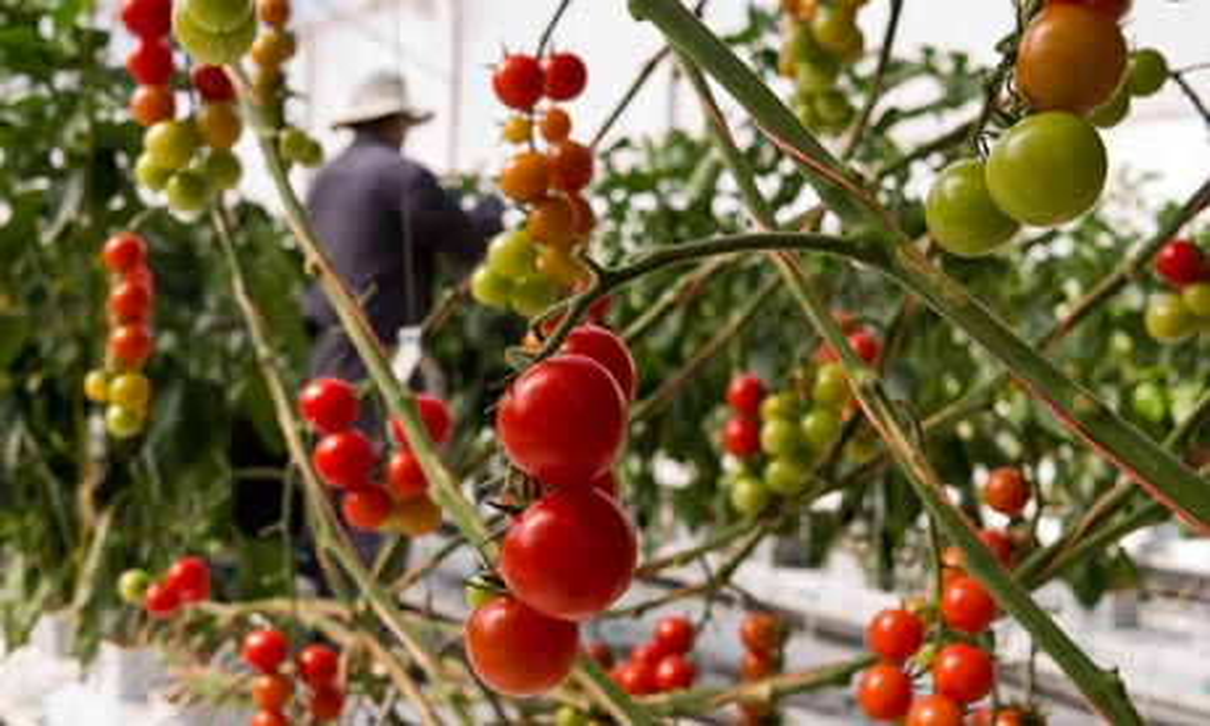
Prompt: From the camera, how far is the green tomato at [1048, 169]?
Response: ~38.7 cm

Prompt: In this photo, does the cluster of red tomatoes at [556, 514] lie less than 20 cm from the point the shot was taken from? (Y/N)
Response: N

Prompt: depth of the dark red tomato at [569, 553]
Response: ~42.6 cm

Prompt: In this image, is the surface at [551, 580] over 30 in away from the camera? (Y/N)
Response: N

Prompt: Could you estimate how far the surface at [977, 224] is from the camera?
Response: ~41.4 cm

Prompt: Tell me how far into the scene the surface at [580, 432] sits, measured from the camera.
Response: ~42.3 cm

